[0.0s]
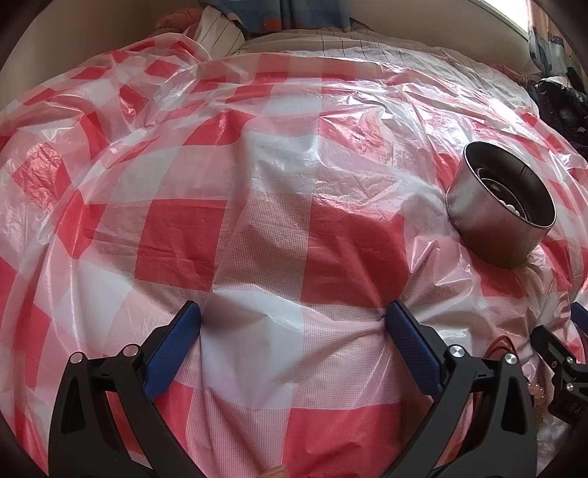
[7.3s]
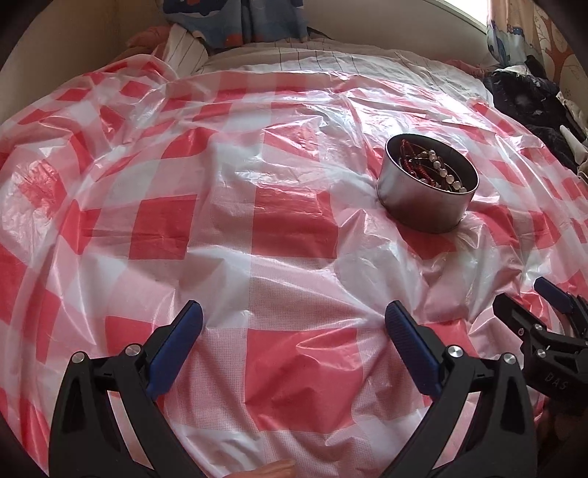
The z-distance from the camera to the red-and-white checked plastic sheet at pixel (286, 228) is 152 mm.
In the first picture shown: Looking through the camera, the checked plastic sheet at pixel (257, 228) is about 109 mm away.
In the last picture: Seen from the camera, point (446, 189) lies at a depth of 169 mm.
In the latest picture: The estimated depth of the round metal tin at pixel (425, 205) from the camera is 160 mm.
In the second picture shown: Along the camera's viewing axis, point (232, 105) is 269 mm out.
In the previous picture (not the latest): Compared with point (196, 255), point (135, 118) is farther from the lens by 125 mm.
